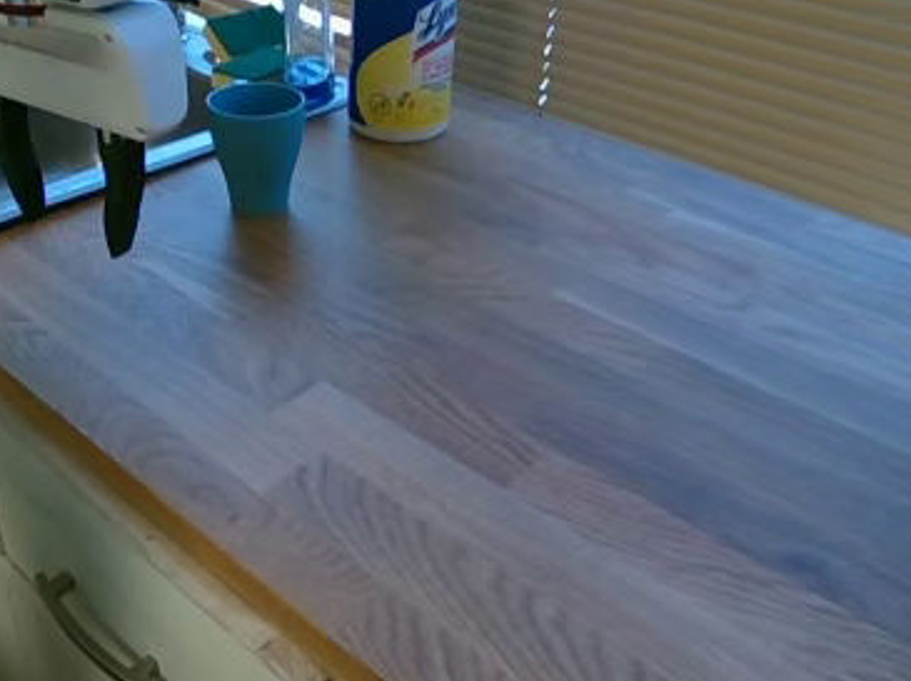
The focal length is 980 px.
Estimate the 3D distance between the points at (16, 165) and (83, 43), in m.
0.137
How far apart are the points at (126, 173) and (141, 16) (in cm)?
10.9
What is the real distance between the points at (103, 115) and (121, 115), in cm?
1.5
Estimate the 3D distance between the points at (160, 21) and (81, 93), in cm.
7.0
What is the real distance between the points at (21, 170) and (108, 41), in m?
0.165
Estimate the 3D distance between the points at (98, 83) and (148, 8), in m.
0.054
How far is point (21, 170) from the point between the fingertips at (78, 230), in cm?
5.6
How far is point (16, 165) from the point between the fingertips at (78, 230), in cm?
6.0
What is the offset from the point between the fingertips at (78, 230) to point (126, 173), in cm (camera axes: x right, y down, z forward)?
4.6, -3.3, -6.2
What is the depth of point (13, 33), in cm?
59.9
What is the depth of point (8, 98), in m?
0.643
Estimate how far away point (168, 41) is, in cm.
55.5
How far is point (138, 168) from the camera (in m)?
0.622
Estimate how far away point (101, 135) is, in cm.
59.9
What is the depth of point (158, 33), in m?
0.548
